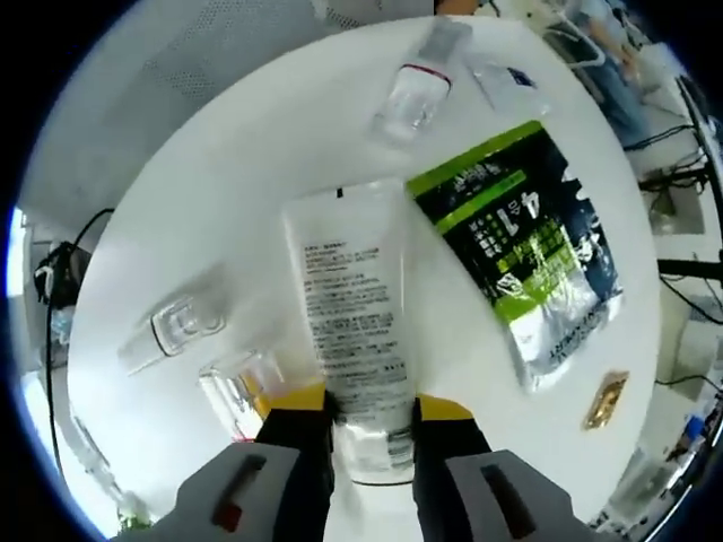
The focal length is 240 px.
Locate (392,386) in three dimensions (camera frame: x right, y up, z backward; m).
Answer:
(0.007, -0.043, -0.093)

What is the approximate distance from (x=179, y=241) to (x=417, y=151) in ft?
0.512

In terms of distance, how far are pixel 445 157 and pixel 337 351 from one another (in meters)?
0.111

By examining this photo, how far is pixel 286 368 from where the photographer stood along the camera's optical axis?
0.399 ft

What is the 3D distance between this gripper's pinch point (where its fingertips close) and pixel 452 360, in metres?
0.033

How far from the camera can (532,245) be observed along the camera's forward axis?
114 millimetres

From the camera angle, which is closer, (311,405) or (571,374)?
(311,405)

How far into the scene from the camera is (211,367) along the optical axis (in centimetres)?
12.1

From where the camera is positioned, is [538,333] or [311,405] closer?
[311,405]

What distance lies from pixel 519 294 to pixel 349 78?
164 millimetres

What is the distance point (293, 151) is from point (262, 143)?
0.074ft

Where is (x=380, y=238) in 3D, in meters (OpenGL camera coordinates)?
(0.002, 0.019, -0.100)

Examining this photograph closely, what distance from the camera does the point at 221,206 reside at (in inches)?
4.47

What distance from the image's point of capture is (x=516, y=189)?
0.112 metres

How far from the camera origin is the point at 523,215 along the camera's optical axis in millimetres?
112

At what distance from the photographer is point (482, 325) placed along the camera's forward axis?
120 millimetres

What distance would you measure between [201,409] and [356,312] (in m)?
0.152

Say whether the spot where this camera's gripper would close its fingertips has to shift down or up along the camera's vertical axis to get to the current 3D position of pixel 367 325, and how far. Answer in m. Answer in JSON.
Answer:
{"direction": "up", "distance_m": 0.038}

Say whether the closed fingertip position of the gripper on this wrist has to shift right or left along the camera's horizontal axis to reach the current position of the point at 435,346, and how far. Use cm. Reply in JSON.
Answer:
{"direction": "right", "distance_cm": 2.0}

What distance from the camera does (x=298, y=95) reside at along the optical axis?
0.108 m

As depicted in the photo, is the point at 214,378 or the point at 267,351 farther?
the point at 267,351

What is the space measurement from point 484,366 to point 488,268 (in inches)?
2.23

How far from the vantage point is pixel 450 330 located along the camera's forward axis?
0.394 ft

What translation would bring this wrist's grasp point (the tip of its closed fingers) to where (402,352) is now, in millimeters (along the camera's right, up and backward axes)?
(-1, 27, 33)

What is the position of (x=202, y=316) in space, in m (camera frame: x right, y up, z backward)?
(-0.094, -0.018, -0.104)
